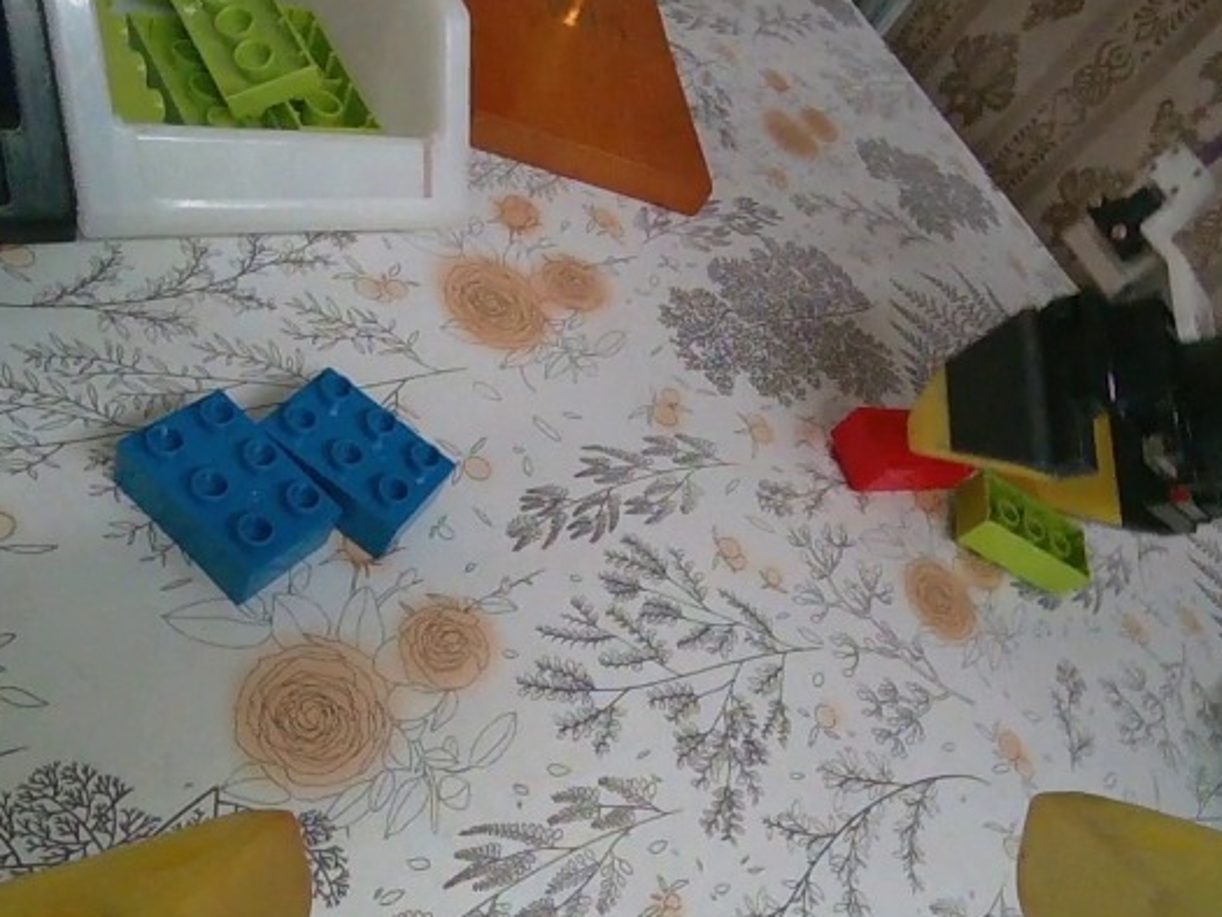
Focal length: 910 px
Answer: to be horizontally centred in the photo, the blue brick at 201,468 moves right.
the on-screen vertical direction for getting the white bin at 392,15 to the lime brick at 1002,524 is down
Horizontal move in the image needed to bring the lime brick at 1002,524 to the white bin at 392,15: left.
toward the blue brick at 201,468, the camera-relative depth direction for the lime brick at 1002,524: closer
